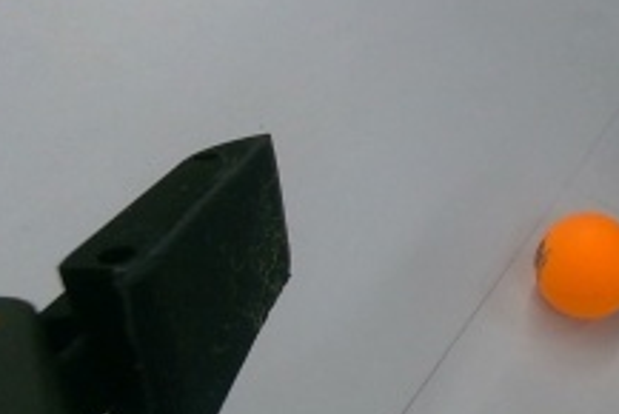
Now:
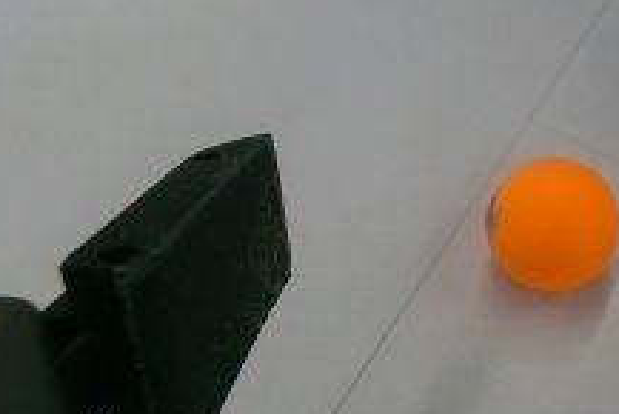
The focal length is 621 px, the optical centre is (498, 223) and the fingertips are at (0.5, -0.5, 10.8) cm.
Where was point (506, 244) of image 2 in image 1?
[550, 277]
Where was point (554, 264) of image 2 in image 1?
[588, 294]
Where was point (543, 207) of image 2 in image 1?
[580, 248]
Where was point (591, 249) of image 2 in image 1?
[618, 285]
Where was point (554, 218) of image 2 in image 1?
[591, 257]
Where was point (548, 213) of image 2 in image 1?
[586, 253]
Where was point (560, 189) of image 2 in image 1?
[594, 236]
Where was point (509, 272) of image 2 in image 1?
[550, 300]
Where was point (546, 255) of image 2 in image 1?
[583, 286]
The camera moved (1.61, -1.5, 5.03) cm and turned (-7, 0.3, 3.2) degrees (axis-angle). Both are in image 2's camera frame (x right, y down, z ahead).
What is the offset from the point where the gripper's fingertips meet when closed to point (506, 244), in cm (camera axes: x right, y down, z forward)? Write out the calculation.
Same point in image 1: (550, 277)
Lens distortion: small
Without the rotation = (550, 277) rotated by (7, -0.3, -3.2) degrees = (547, 198)
Parallax in y = 198 - 244 = -46 px
Pixels from centre = 198 - 223 = -25 px
Depth = (focal length * move down - pixels from centre * move ahead) / parallax = (621 * (-1.5) - (-25) * 5.03) / (-46) = (-931.5 - (-125.75)) / (-46) = -805.75 / (-46) = 17.5 cm
Right of the camera = (x - centre x) * depth / focal length = (506 - 498) * 17.5 / 621 = 0.2 cm
Down from the camera = (y - centre y) * depth / focal length = (244 - 223) * 17.5 / 621 = 0.6 cm
From the fingertips = (right, down, depth) - fingertips = (0.2, 0.6, 17.5) - (0.5, -0.5, 10.8) = (-0.3, 1.1, 6.7) cm
Would the fingertips close on that exact spot? no
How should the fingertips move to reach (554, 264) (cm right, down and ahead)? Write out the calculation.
Same point in image 1: (588, 294)
Lens distortion: small
Without the rotation = (588, 294) rotated by (7, -0.3, -3.2) degrees = (586, 213)
Parallax in y = 213 - 264 = -51 px
Pixels from centre = 213 - 223 = -10 px
Depth = (focal length * move down - pixels from centre * move ahead) / parallax = (621 * (-1.5) - (-10) * 5.03) / (-51) = (-931.5 - (-50.3)) / (-51) = -881.2 / (-51) = 17.3 cm
Right of the camera = (x - centre x) * depth / focal length = (554 - 498) * 17.3 / 621 = 1.6 cm
Down from the camera = (y - centre y) * depth / focal length = (264 - 223) * 17.3 / 621 = 1.1 cm
From the fingertips = (right, down, depth) - fingertips = (1.6, 1.1, 17.3) - (0.5, -0.5, 10.8) = (1.1, 1.6, 6.5) cm
Would the fingertips close on that exact spot? no
